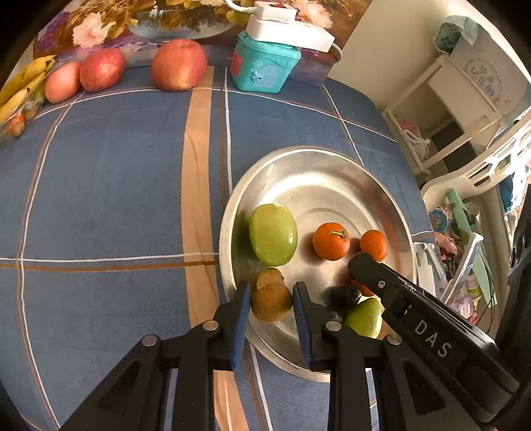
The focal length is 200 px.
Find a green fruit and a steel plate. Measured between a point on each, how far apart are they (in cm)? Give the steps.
Green fruit: pixel (271, 223), depth ≈ 15.2 cm
Steel plate: pixel (321, 186), depth ≈ 22.3 cm
Gap in the image plane ≈ 7.5 cm
Depth gap = 22.3 − 15.2 = 7.1 cm
Distance = √(gap in the image plane² + depth gap²) = √(7.5² + 7.1²) = 10.3 cm
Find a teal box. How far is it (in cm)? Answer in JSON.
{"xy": [261, 66], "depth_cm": 20.2}
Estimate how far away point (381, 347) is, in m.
0.063
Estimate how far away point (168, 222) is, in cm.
15.6
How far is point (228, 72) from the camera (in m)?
0.250
